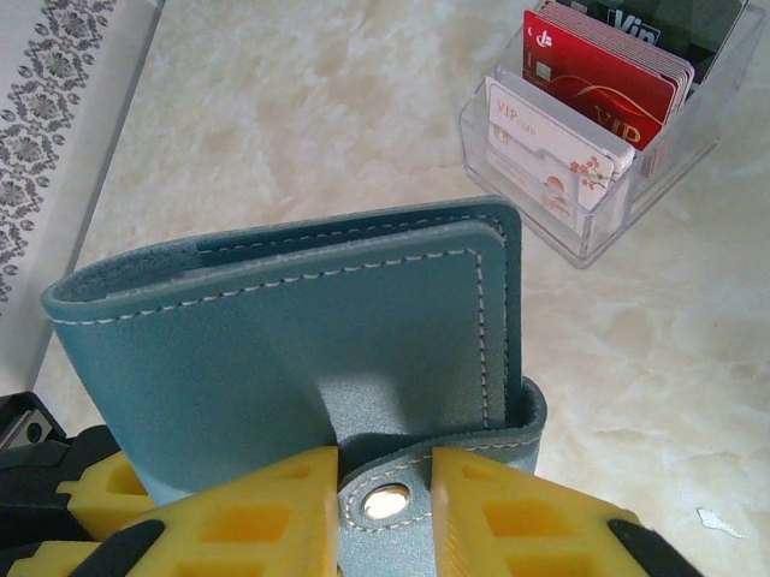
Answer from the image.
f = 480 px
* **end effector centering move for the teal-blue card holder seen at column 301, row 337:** 1 cm to the left / 3 cm up
